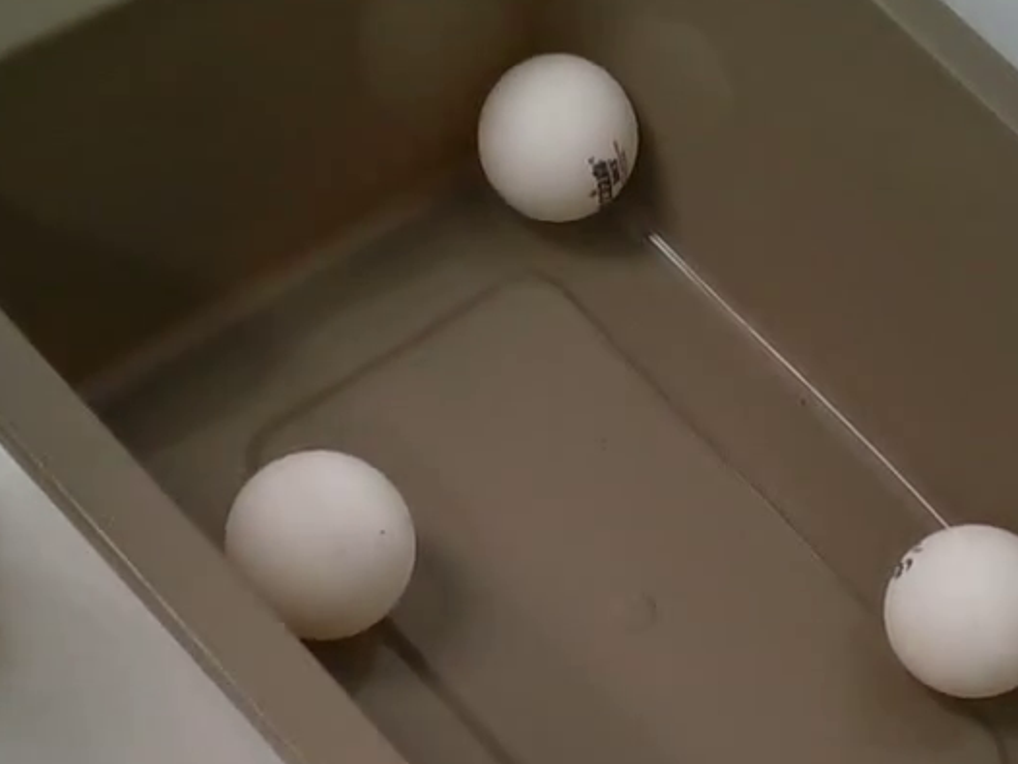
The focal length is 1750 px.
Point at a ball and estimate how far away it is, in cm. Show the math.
Location: (322, 550)
Edges: (263, 469), (389, 611)
Apparent size = sqrt((389 - 263)^2 + (611 - 469)^2) = 190 px
Physical size: about 3.9 cm
Distance = focal length * physical size / apparent size = 1750 * 3.9 / 190 = 35.9 cm
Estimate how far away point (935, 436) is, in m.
0.434
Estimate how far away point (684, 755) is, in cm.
39.5
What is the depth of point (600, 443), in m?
0.429
